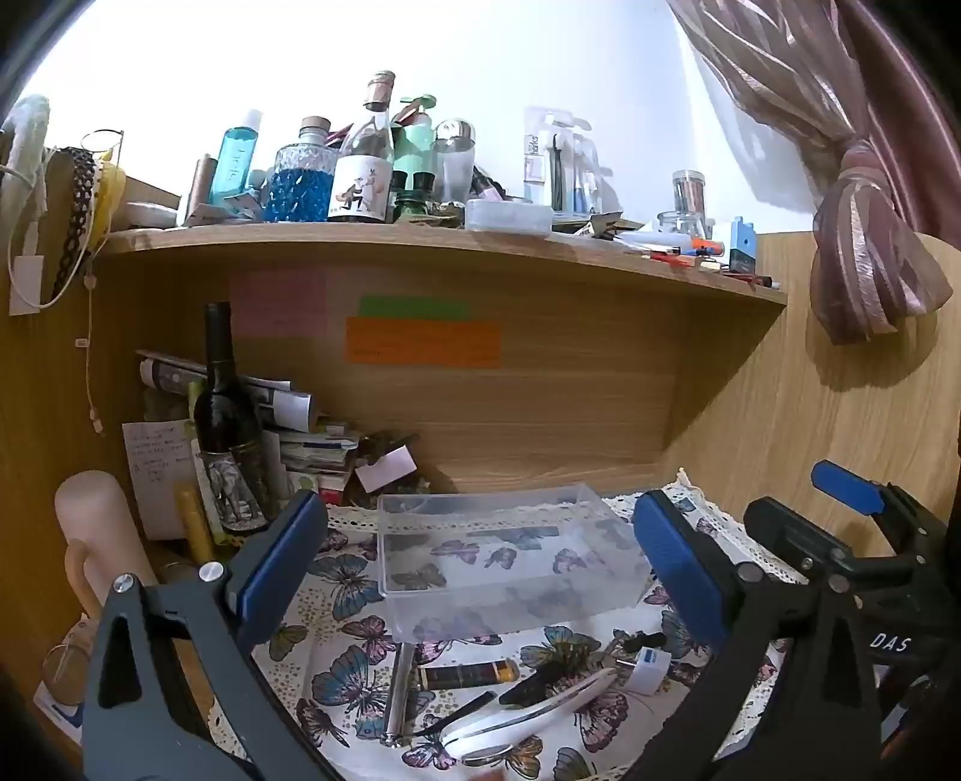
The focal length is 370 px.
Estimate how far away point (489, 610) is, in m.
0.274
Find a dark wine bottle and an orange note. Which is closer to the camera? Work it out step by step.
Dark wine bottle: pixel (225, 413), depth: about 27.9 cm
Orange note: pixel (375, 340), depth: about 47.0 cm
Depths: 27.9 < 47.0
Answer: dark wine bottle
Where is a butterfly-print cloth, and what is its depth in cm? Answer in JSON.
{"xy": [331, 679], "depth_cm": 21.1}
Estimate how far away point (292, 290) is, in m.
0.428
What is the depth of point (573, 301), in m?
0.510
